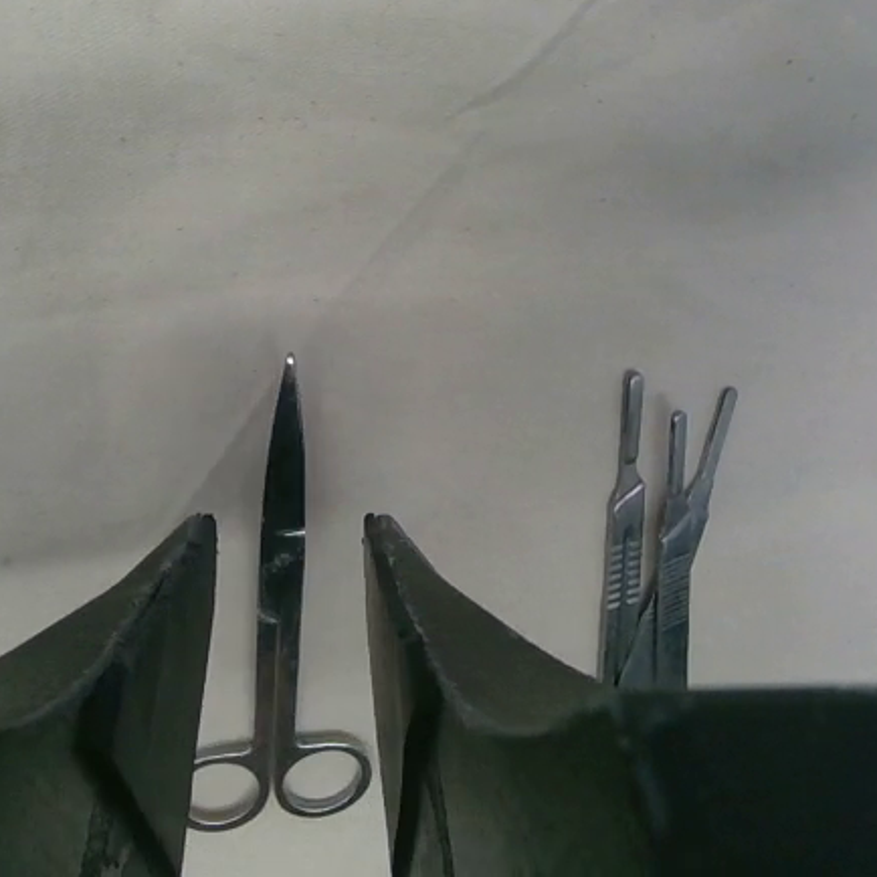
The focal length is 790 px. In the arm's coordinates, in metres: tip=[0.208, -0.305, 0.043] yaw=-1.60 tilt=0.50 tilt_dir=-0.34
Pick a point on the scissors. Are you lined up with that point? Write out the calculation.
Scissors: pixel (283, 574)
Spot straight below the gripper: (276, 469)
Offset right in the picture: about 0.002 m
Offset up in the picture: about -0.027 m
Picture right, in the arm's axes = (cos(yaw), sin(yaw)) = (cos(-1.60), sin(-1.60)) = (-0.029, -1.000)
Picture up, in the arm's axes = (-sin(yaw), cos(yaw)) = (1.000, -0.029)
Move = offset right * picture right + offset up * picture up = 0.002 * (-0.029, -1.000) + (-0.027) * (1.000, -0.029) = (-0.027, -0.001) m
Target = tip + move = (0.208, -0.305) + (-0.027, -0.001) = (0.181, -0.306) m
Distance to move = sqrt((-0.027)^2 + (-0.001)^2) = 0.027 m
Lined up (within 0.02 m)? 0.027 >= 0.02, so no
